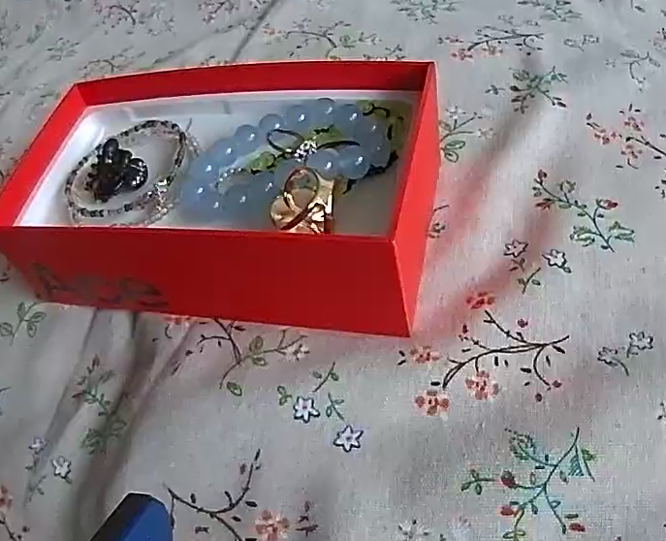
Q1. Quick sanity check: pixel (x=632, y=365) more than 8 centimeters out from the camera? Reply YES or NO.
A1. YES

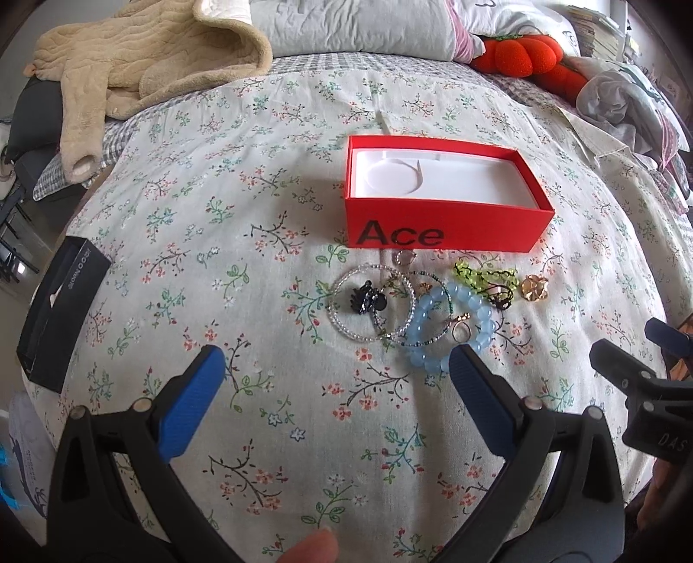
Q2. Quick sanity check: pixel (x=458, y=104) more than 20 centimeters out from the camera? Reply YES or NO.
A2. YES

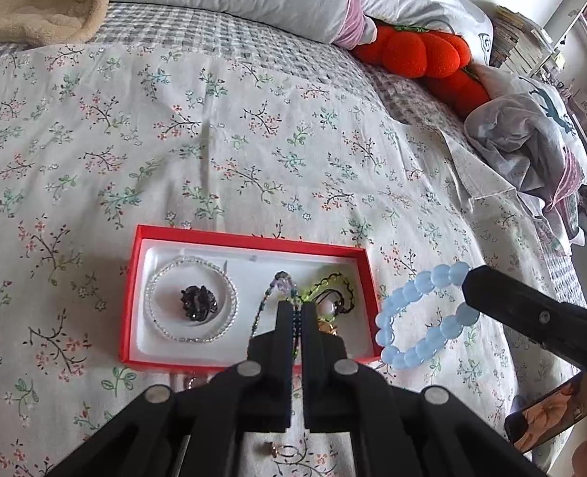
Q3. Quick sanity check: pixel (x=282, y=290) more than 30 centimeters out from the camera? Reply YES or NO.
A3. NO

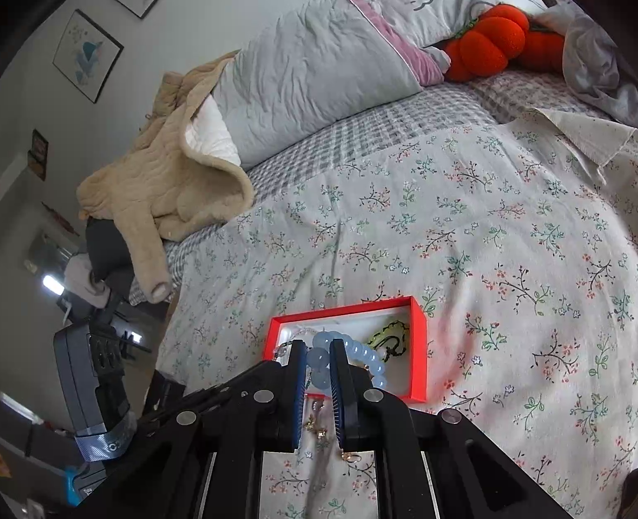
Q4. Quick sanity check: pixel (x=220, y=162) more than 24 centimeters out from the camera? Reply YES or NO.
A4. YES

